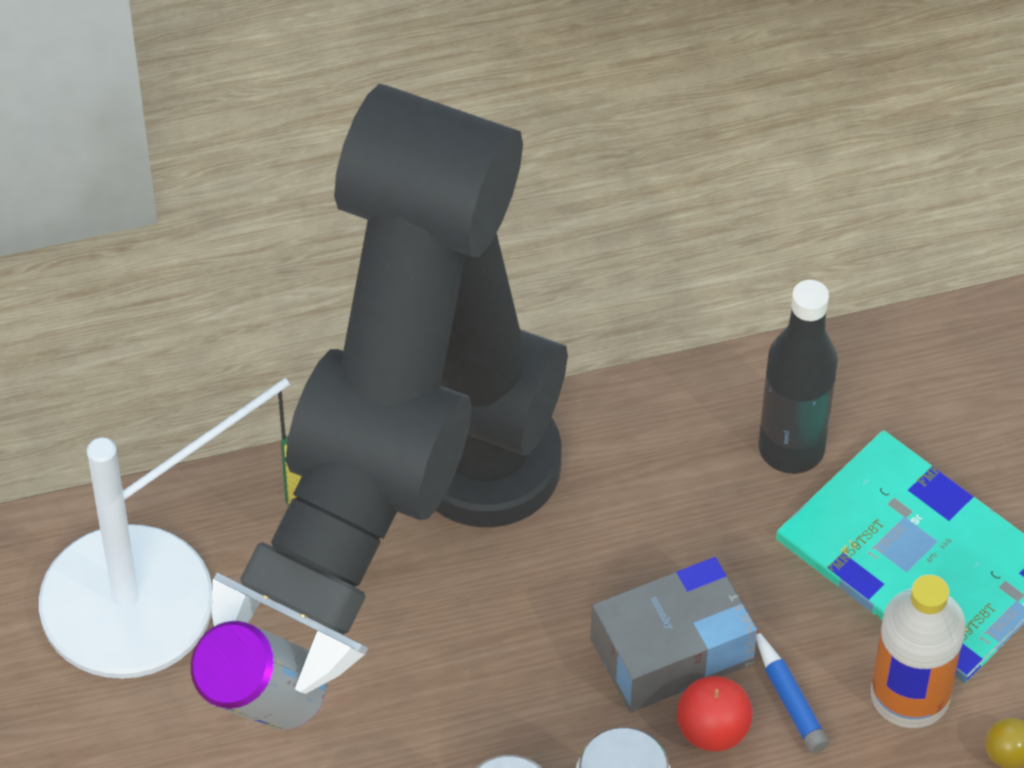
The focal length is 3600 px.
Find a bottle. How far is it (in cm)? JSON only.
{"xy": [918, 654], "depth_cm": 295.5}
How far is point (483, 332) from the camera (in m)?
2.90
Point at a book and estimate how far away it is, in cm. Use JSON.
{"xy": [911, 537], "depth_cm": 314.4}
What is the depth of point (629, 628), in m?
3.04
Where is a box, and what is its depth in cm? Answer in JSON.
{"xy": [672, 634], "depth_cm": 303.5}
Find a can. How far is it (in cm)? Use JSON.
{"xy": [253, 675], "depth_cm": 265.6}
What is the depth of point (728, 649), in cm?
304.5
